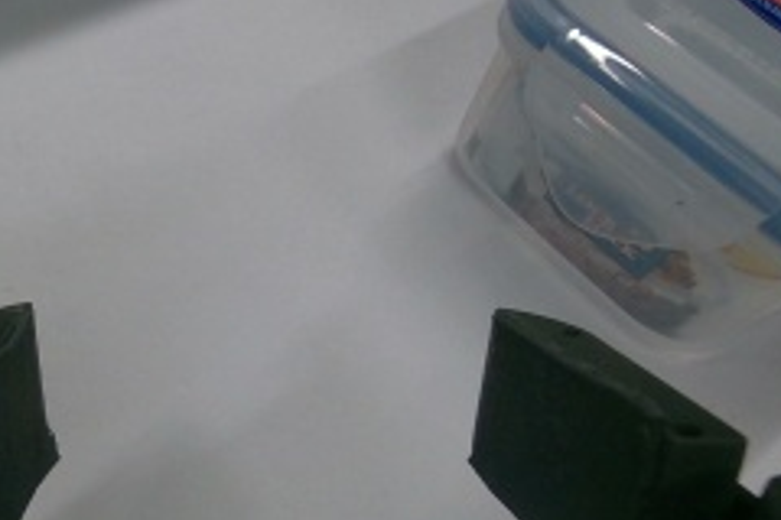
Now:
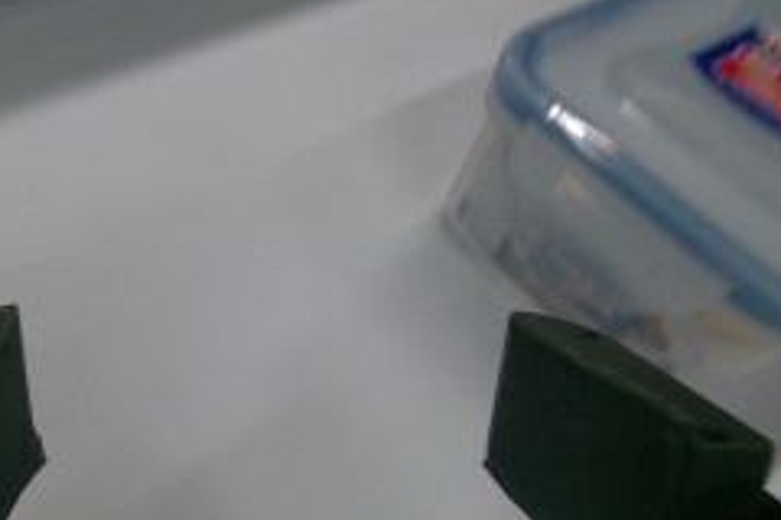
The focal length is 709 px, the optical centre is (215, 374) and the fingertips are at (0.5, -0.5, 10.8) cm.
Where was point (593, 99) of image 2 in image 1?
[615, 20]
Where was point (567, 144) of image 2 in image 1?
[586, 70]
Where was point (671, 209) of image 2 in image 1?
[700, 135]
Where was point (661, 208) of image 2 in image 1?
[688, 134]
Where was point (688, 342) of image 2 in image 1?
[715, 278]
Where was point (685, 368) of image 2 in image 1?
[710, 306]
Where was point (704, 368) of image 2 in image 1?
[731, 306]
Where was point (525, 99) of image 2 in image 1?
[542, 22]
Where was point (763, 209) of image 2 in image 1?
out of view
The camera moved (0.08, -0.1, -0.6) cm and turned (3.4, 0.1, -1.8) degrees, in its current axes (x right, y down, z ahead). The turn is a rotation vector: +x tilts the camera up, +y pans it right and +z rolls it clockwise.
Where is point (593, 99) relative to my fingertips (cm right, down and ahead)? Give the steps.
Same point in image 1: (615, 20)
Lens distortion: small
With the camera's turn undone = (615, 20) rotated by (-3.4, -0.1, 1.8) degrees = (613, 84)
Shift in x = 613 - 593 = 20 px
Pixels from centre = 613 - 215 = 398 px
Depth = (focal length * move right - pixels from centre * move ahead) / shift = (709 * 0.08 - 398 * (-0.6)) / 20 = (56.72 - (-238.8)) / 20 = 295.52 / 20 = 14.8 cm
Right of the camera = (x - centre x) * depth / focal length = (593 - 215) * 14.8 / 709 = 7.9 cm
Down from the camera = (y - centre y) * depth / focal length = (99 - 374) * 14.8 / 709 = -5.7 cm
From the fingertips = (right, down, depth) - fingertips = (7.9, -5.7, 14.8) - (0.5, -0.5, 10.8) = (7.4, -5.2, 4.0) cm
Would the fingertips close on that exact spot? no
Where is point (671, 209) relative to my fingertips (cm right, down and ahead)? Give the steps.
Same point in image 1: (700, 135)
Lens distortion: small
With the camera's turn undone = (700, 135) rotated by (-3.4, -0.1, 1.8) degrees = (696, 196)
Shift in x = 696 - 671 = 25 px
Pixels from centre = 696 - 215 = 481 px
Depth = (focal length * move right - pixels from centre * move ahead) / shift = (709 * 0.08 - 481 * (-0.6)) / 25 = (56.72 - (-288.6)) / 25 = 345.32 / 25 = 13.8 cm
Right of the camera = (x - centre x) * depth / focal length = (671 - 215) * 13.8 / 709 = 8.9 cm
Down from the camera = (y - centre y) * depth / focal length = (209 - 374) * 13.8 / 709 = -3.2 cm
From the fingertips = (right, down, depth) - fingertips = (8.9, -3.2, 13.8) - (0.5, -0.5, 10.8) = (8.4, -2.7, 3.0) cm
Would the fingertips close on that exact spot? no
